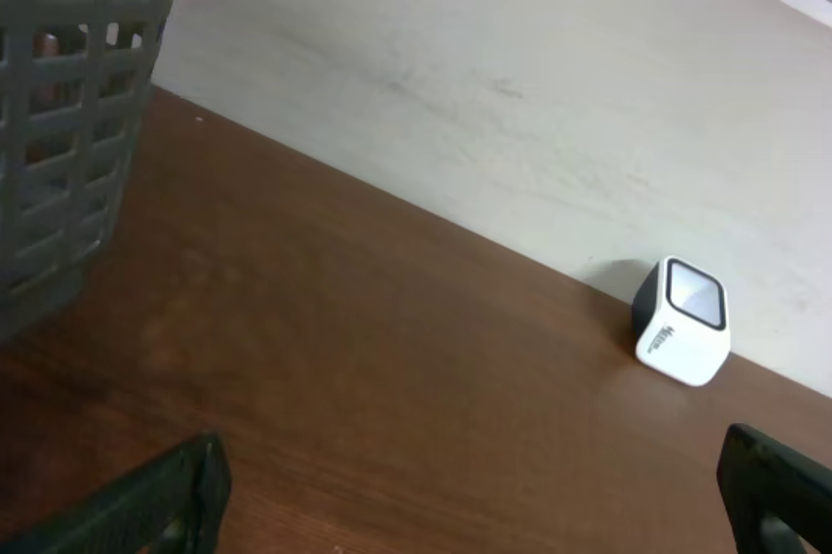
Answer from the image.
Tell me how to nudge the arm so it's aiming right at the grey basket located at (70, 48). Use a full sentence.
Lining up the fingers on the grey basket located at (70, 48) means moving them 158 millimetres left and 68 millimetres up.
tcp to the grey basket located at (70, 48) along the approach axis, how far
Use a full sentence.
To be level with the grey basket located at (70, 48), the gripper must still advance 142 millimetres.
